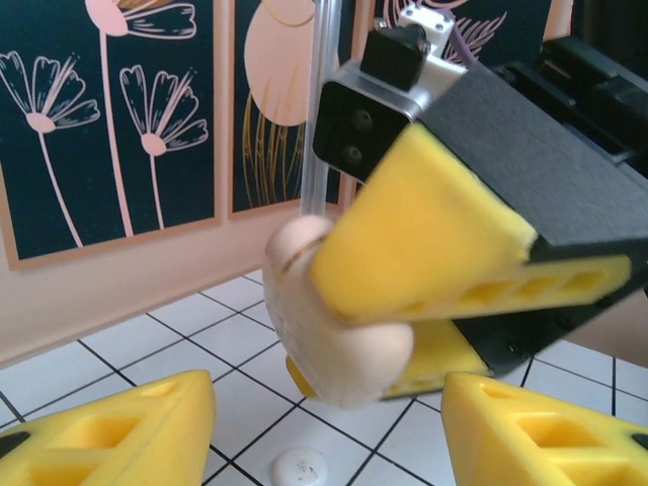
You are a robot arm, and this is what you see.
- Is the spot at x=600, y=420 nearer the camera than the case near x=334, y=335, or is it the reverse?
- the spot at x=600, y=420
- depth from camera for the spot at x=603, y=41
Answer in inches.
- ~5.8 inches
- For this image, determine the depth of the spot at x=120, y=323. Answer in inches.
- ~22.8 inches
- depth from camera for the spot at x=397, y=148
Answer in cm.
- ~8.0 centimetres
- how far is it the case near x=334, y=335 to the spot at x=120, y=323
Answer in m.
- ~0.578 metres
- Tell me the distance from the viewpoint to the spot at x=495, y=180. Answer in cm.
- ~7.5 centimetres
